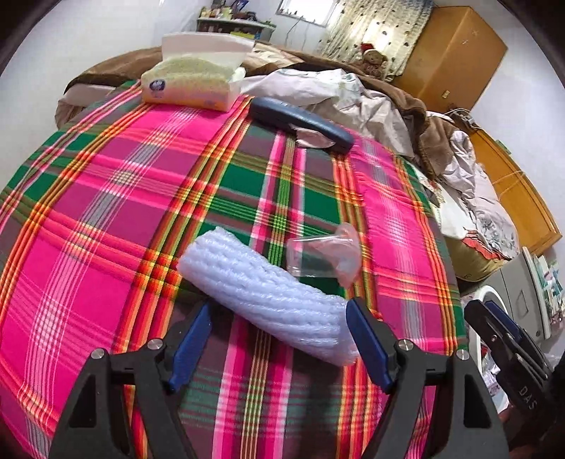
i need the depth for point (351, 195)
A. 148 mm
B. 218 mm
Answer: B. 218 mm
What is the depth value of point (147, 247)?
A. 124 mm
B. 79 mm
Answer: A. 124 mm
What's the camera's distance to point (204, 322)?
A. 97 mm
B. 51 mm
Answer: A. 97 mm
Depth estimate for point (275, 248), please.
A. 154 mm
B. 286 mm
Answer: A. 154 mm
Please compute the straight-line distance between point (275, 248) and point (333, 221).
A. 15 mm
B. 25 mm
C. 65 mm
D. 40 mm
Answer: C. 65 mm
